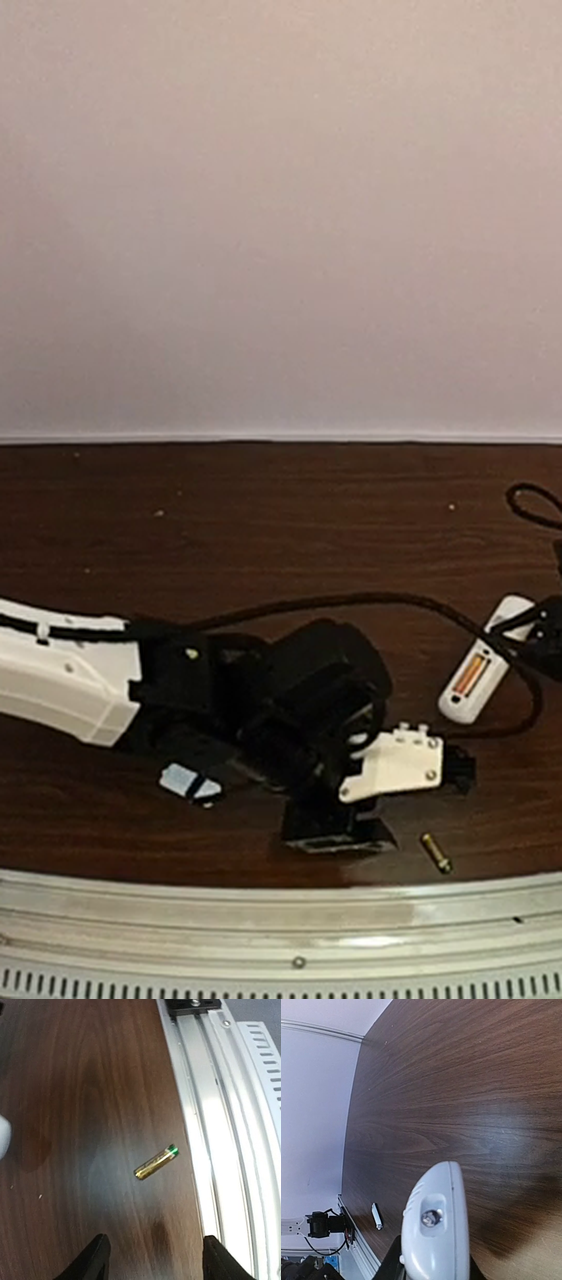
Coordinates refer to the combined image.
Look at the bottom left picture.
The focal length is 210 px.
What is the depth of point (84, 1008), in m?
0.25
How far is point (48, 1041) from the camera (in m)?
0.24
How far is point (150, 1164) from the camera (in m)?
0.19
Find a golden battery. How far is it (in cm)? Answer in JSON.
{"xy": [157, 1163], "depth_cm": 18.8}
